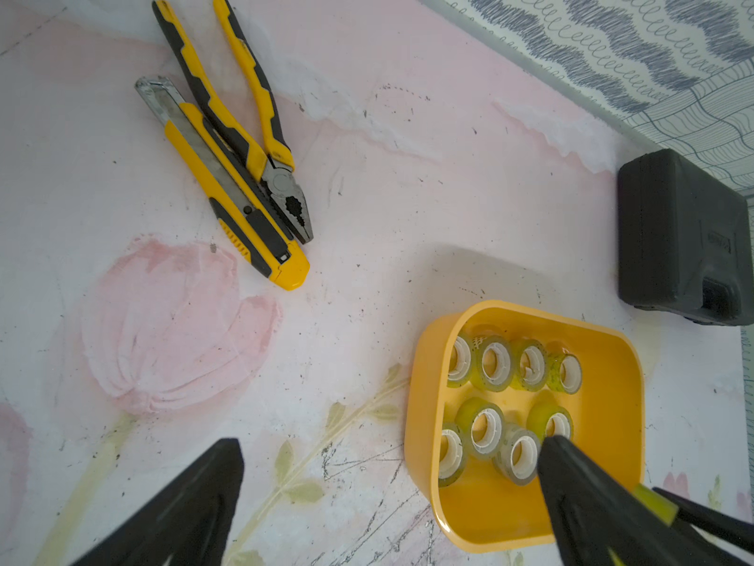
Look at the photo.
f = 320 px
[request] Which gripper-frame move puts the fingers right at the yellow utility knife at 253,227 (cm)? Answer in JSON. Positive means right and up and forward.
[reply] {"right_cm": -9.4, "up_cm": 1.7, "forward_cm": 14.6}
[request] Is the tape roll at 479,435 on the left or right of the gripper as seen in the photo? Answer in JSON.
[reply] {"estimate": "right"}
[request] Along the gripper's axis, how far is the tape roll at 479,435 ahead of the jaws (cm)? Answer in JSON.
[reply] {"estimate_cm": 14.1}
